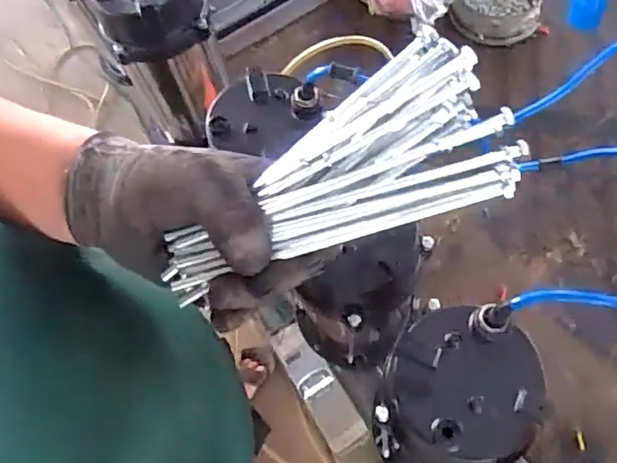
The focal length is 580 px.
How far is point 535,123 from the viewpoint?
818mm

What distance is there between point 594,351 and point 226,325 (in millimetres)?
503

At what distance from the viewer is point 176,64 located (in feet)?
2.256

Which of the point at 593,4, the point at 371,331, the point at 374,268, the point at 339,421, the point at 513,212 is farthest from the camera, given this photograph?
the point at 339,421

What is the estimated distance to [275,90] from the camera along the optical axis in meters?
0.550

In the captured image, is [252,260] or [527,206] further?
[527,206]

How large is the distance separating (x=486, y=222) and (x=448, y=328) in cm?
33.4

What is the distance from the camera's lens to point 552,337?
0.656 metres

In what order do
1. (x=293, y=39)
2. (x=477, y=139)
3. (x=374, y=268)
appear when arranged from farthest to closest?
(x=293, y=39)
(x=374, y=268)
(x=477, y=139)

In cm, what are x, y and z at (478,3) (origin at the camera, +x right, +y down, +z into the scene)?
(26.2, -35.0, 84.3)

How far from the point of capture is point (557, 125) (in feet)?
2.627

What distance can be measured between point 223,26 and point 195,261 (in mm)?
686

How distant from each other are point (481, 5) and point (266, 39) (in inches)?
13.38

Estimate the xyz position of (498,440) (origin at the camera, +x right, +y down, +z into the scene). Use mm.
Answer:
(133, 143, 406)

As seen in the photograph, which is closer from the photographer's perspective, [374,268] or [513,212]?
[374,268]

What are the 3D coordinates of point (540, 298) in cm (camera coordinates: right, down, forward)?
(15.8, 4.4, 38.7)

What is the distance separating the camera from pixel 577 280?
705mm

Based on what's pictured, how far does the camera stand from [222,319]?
330mm

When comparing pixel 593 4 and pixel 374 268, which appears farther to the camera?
pixel 374 268

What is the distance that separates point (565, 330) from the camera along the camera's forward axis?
660 mm

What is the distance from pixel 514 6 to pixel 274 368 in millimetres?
968

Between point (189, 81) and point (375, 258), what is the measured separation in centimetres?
37.5

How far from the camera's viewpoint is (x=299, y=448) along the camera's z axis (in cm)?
136.6
